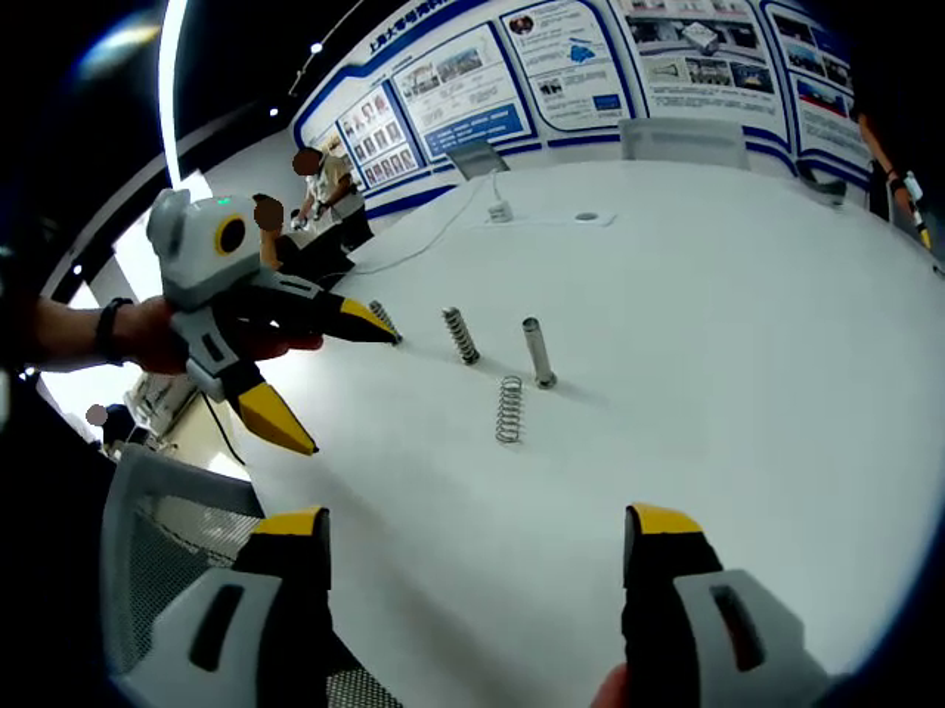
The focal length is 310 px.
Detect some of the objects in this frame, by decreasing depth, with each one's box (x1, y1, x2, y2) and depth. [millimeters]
information poster: [315, 125, 365, 190], 2875 mm
information poster: [337, 84, 419, 187], 2498 mm
grey mesh chair: [446, 142, 509, 180], 1779 mm
white power adapter: [487, 201, 512, 223], 521 mm
metal spring: [443, 307, 480, 364], 250 mm
metal pin: [523, 317, 557, 389], 227 mm
metal spring: [495, 376, 523, 444], 222 mm

